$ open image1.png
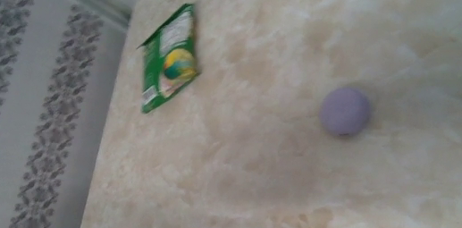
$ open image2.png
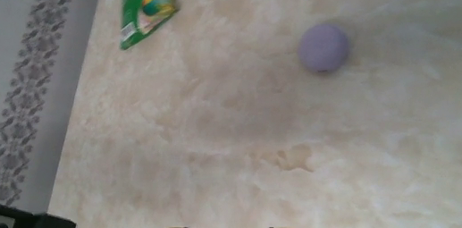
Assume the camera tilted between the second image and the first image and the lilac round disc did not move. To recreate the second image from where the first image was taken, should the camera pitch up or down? down
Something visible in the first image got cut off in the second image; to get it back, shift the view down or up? up
